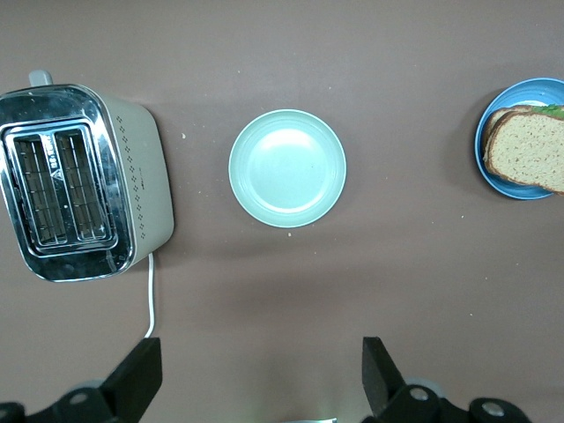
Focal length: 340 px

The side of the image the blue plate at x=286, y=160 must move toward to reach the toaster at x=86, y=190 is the left.
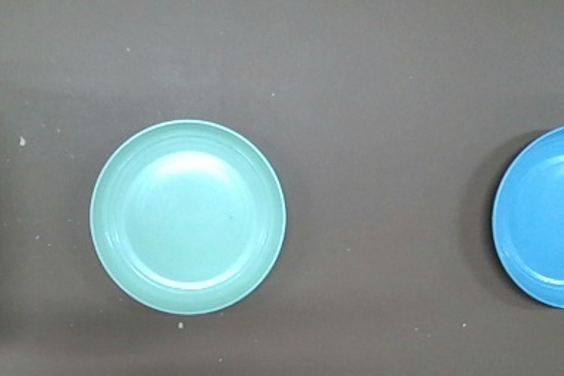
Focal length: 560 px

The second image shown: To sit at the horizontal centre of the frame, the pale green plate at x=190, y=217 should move right.
